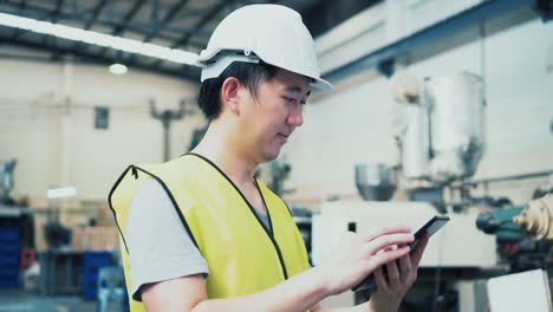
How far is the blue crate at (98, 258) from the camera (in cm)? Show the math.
Edge pixels: (83, 258), (112, 259)
Physical size ~ 30.3 cm
Apparent size = sqrt((112 - 83)**2 + (259 - 258)**2) = 29 px
Focal length ~ 640 px
Depth = focal length * physical size / apparent size = 640 * 30.3 / 29 = 668.7 cm
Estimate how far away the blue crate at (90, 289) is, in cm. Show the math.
Edge pixels: (91, 279), (91, 300)
Physical size ~ 20.9 cm
Apparent size = 300 - 279 = 21 px
Depth = focal length * physical size / apparent size = 640 * 20.9 / 21 = 637.0 cm
